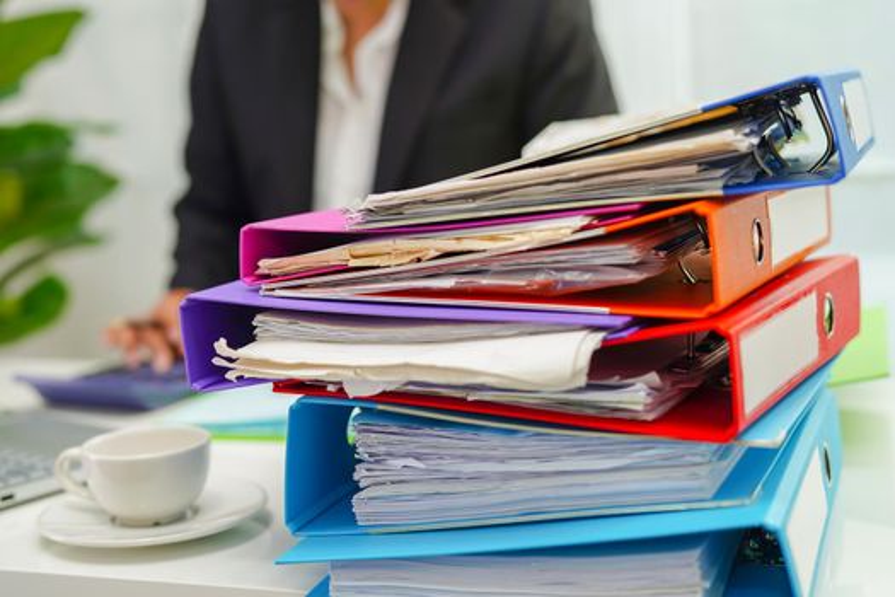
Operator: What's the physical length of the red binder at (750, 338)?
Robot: 12.9 inches
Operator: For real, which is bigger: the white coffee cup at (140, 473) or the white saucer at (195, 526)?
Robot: the white saucer
